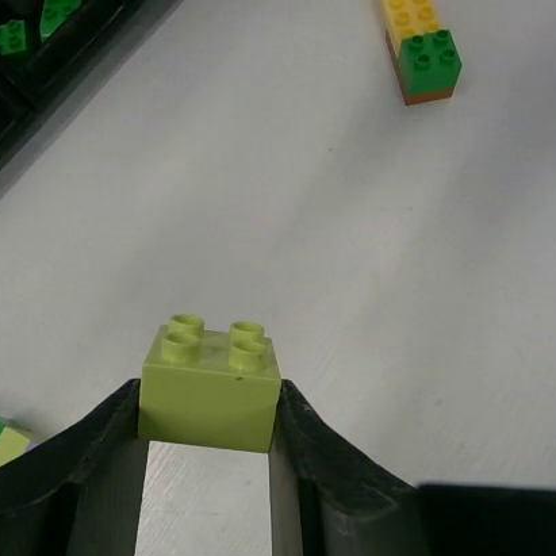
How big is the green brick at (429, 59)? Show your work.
Actual span ≈ 3.5 cm
Opposite edges: (424, 35), (436, 90)
Apparent span = √((436 − 424)² + (90 − 35)²) = 56 px
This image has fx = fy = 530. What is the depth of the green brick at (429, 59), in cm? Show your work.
Distance from the camera = focal length × actual span ÷ apparent span = 530 × 3.5 ÷ 56 = 33.1 cm
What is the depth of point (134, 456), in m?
0.12
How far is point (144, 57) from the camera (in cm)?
41.1
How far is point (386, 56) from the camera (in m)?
0.38
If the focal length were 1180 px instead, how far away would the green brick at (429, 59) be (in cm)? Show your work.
Distance from the camera = focal length × actual span ÷ apparent span = 1180 × 3.5 ÷ 56 = 73.8 cm
